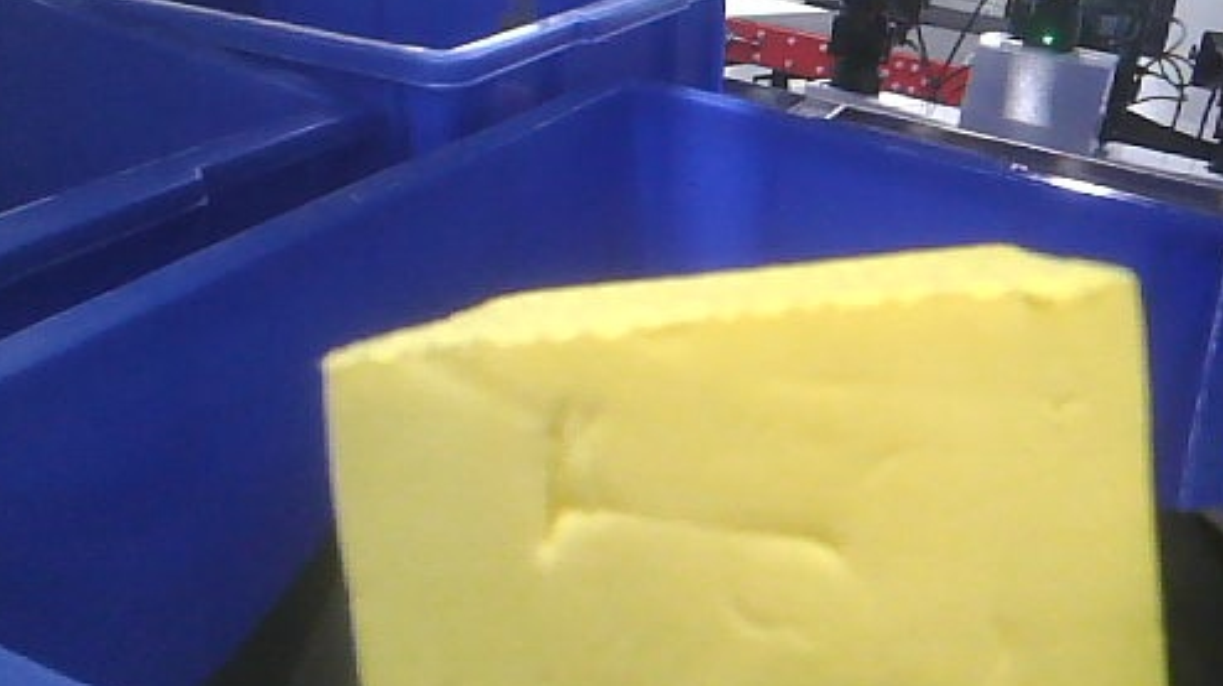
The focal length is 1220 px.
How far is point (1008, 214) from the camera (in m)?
0.649
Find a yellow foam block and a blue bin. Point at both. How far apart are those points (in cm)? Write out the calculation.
Yellow foam block: pixel (756, 575), depth ≈ 7.8 cm
Blue bin: pixel (729, 184), depth ≈ 70.5 cm
Difference in the image plane ≈ 7.2 cm
Depth difference = 70.5 − 7.8 = 62.7 cm
Straight-line distance = √(difference in the image plane² + depth difference²) = √(7.2² + 62.7²) = 63.1 cm
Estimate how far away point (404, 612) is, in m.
0.077
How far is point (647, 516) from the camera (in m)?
0.076
